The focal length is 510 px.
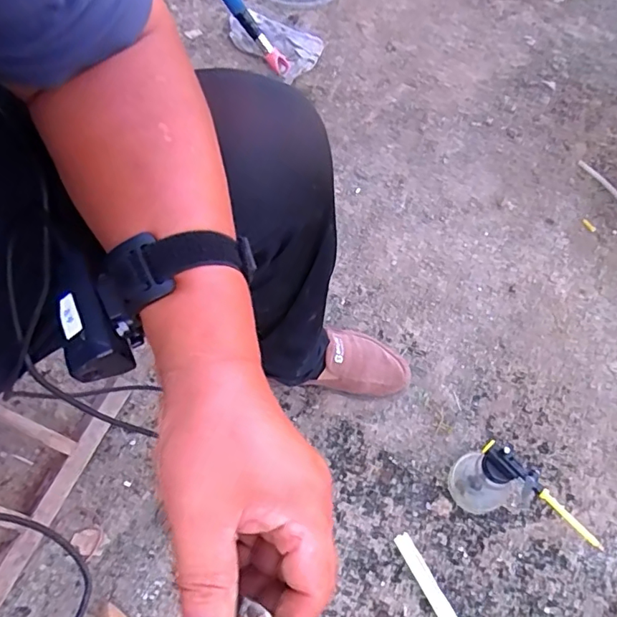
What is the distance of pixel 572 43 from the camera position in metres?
1.182

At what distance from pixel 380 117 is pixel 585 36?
0.546 m

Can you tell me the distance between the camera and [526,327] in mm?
824

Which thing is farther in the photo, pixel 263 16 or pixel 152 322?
pixel 263 16

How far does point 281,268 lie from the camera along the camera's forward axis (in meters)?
0.477

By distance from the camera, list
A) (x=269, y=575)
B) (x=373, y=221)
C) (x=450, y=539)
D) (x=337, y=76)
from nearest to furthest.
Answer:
(x=269, y=575) → (x=450, y=539) → (x=373, y=221) → (x=337, y=76)

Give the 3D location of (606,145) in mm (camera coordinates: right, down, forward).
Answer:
(609, -334, 1001)

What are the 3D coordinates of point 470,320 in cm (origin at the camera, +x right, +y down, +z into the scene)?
(27.4, 2.0, 84.3)

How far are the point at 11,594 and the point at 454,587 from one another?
54.8 centimetres

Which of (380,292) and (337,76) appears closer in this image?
(380,292)

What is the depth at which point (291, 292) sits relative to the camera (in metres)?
0.528

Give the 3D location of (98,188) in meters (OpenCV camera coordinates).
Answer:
(-0.119, -0.068, 0.304)

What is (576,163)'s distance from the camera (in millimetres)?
991

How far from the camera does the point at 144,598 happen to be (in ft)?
2.139

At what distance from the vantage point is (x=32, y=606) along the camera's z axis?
2.122ft

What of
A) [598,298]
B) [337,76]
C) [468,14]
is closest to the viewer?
[598,298]

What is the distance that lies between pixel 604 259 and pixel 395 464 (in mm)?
532

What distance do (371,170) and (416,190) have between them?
0.104 meters

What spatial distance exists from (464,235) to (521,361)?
268 mm

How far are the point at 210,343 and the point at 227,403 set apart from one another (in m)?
0.033

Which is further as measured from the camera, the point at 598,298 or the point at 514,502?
the point at 598,298

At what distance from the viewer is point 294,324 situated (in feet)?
1.898

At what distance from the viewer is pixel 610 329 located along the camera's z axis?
0.802 m
